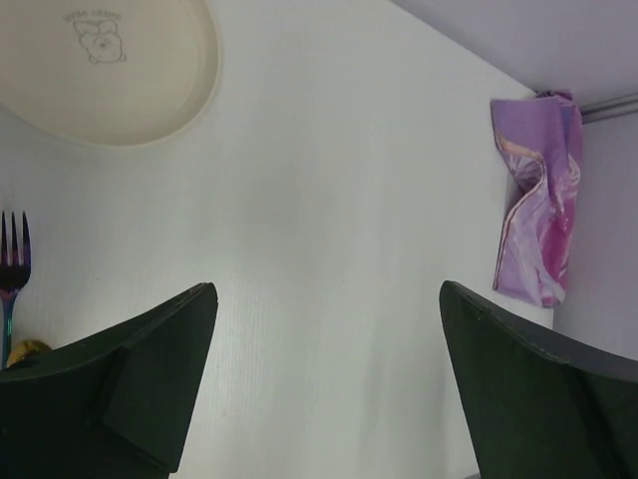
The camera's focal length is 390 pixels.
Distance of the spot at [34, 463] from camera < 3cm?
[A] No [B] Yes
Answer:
A
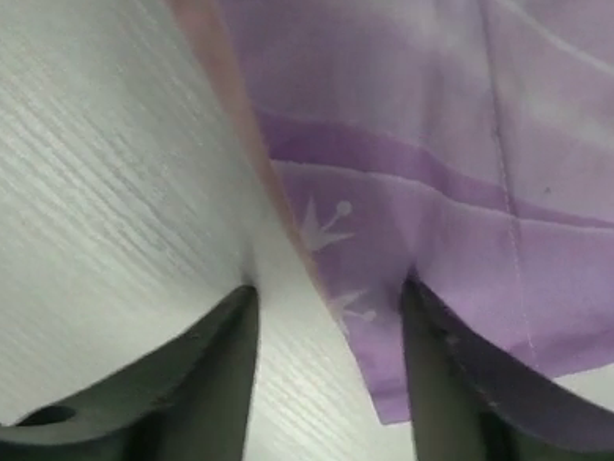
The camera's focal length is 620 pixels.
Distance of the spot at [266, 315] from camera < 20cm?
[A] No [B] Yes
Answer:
B
